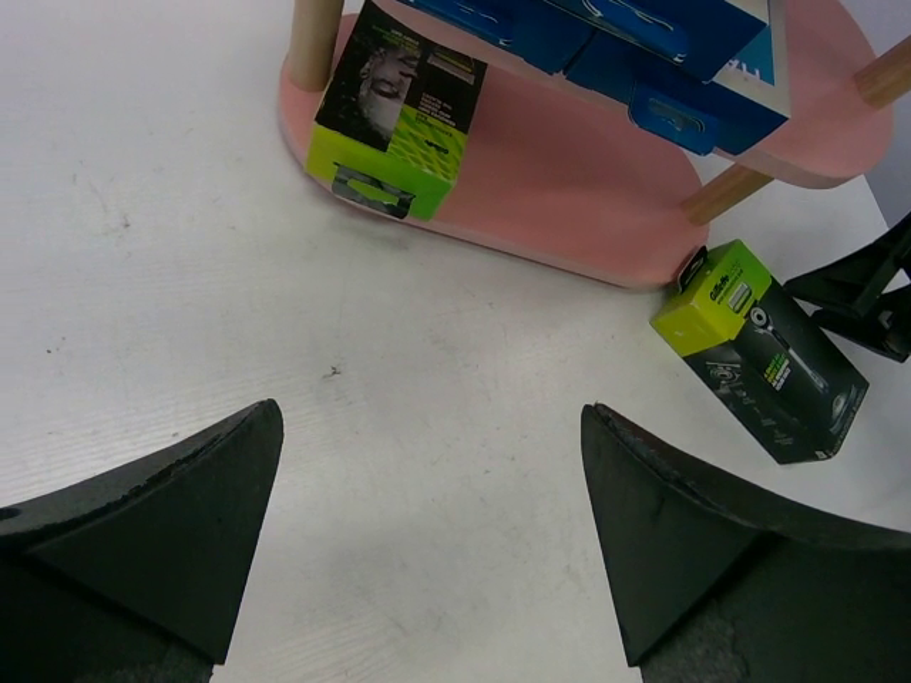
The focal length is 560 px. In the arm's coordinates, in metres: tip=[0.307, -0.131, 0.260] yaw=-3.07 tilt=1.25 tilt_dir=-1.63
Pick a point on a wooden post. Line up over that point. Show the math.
Wooden post: at (315, 24)
Where the gripper would land: (317, 488)
Gap right in the picture ~ -0.041 m
Gap up in the picture ~ 0.274 m
Picture right, in the arm's axes = (cos(yaw), sin(yaw)) = (cos(-3.07), sin(-3.07)) = (-0.997, -0.072)
Picture up, in the arm's axes = (-sin(yaw), cos(yaw)) = (0.072, -0.997)
Move = gap right * picture right + gap up * picture up = -0.041 * (-0.997, -0.072) + 0.274 * (0.072, -0.997) = (0.061, -0.270) m
Goal = tip + move = (0.307, -0.131) + (0.061, -0.270) = (0.368, -0.401) m
Distance to move = sqrt(0.061**2 + (-0.270)**2) = 0.277 m
Lined up before moving (within 0.02 m)? 0.277 >= 0.02, so no
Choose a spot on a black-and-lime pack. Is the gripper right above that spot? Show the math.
Black-and-lime pack: at (732, 323)
Where the gripper would land: (317, 488)
Gap right in the picture ~ 0.317 m
Gap up in the picture ~ 0.141 m
Picture right, in the arm's axes = (cos(yaw), sin(yaw)) = (cos(-3.07), sin(-3.07)) = (-0.997, -0.072)
Picture up, in the arm's axes = (-sin(yaw), cos(yaw)) = (0.072, -0.997)
Move = gap right * picture right + gap up * picture up = 0.317 * (-0.997, -0.072) + 0.141 * (0.072, -0.997) = (-0.306, -0.163) m
Goal = tip + move = (0.307, -0.131) + (-0.306, -0.163) = (0.001, -0.294) m
Distance to move = sqrt((-0.306)**2 + (-0.163)**2) = 0.347 m
Lined up (within 0.02 m)? 0.347 >= 0.02, so no
